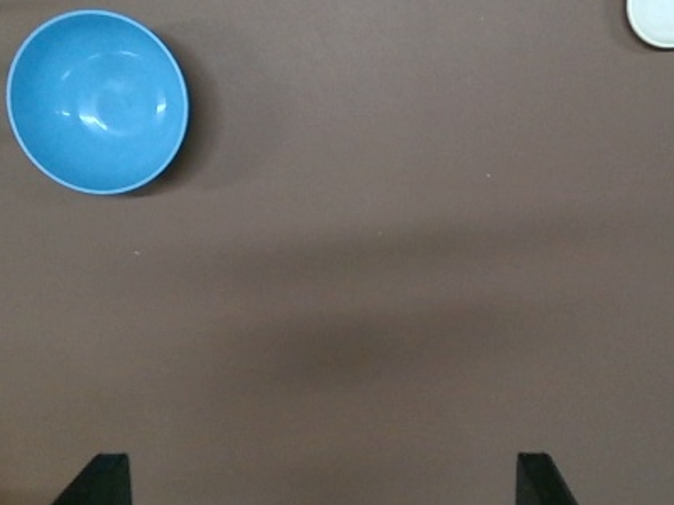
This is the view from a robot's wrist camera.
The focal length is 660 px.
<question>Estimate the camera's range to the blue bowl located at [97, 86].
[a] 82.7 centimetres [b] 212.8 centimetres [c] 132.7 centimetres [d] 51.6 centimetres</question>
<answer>[d] 51.6 centimetres</answer>
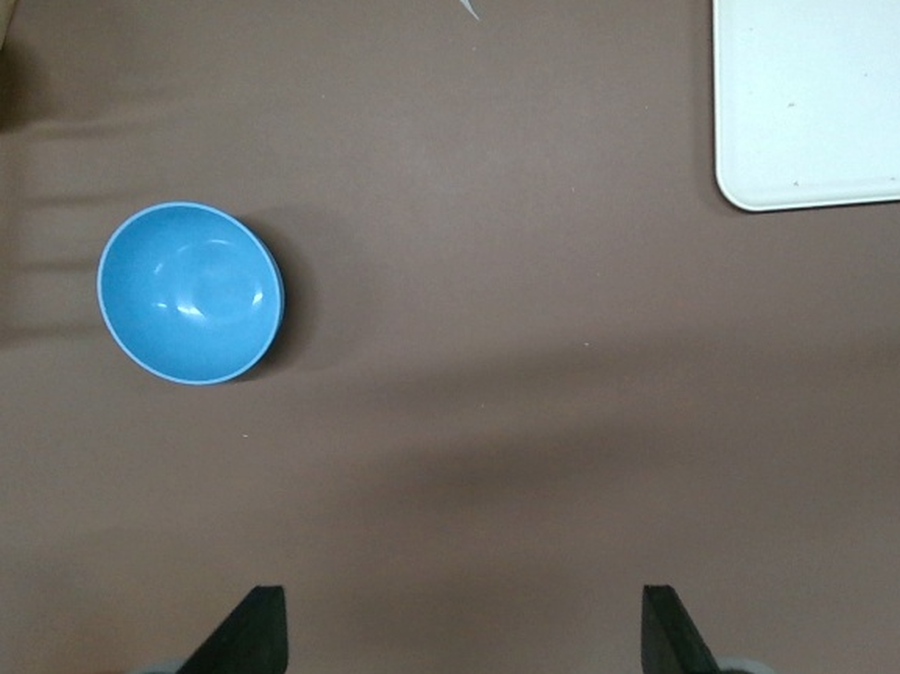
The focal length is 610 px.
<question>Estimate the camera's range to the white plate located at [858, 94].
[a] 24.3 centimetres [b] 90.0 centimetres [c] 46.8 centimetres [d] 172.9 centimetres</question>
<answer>[c] 46.8 centimetres</answer>
